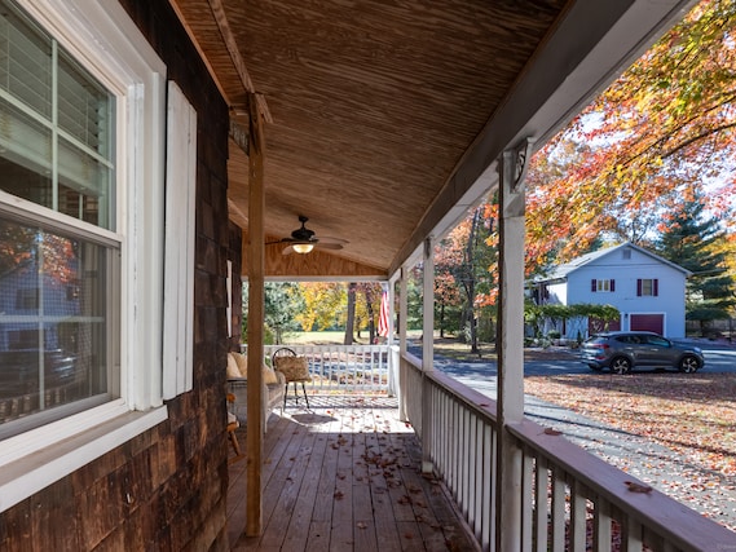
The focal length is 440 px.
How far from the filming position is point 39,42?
101cm

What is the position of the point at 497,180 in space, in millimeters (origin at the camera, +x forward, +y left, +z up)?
(2023, -594, 440)

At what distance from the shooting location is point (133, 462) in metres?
1.32

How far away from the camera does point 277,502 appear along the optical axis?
10.6ft

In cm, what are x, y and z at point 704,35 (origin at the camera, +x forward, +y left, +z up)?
(339, -260, 186)

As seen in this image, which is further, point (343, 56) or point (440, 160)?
point (440, 160)

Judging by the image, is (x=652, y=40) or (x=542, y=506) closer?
(x=652, y=40)

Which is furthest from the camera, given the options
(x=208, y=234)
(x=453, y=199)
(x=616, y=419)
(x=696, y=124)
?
(x=616, y=419)

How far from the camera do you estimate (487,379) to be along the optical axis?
10823 millimetres

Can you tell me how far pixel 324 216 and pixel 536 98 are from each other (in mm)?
3644

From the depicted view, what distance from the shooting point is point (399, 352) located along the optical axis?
20.6 ft

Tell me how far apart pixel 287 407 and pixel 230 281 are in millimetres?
2101

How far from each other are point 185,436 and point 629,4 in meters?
1.94

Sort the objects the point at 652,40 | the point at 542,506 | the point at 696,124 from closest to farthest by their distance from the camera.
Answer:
the point at 652,40 → the point at 542,506 → the point at 696,124

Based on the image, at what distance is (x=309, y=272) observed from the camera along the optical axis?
806 cm

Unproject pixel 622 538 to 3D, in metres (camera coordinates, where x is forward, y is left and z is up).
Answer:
(1.11, -0.64, -0.66)

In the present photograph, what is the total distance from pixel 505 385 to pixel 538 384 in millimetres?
8774

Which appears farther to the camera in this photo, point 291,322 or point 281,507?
point 291,322

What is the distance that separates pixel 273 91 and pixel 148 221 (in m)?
1.10

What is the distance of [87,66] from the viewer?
3.89 ft

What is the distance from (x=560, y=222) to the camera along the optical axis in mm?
5645

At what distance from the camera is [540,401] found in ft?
26.7

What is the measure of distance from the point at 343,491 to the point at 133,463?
244 centimetres
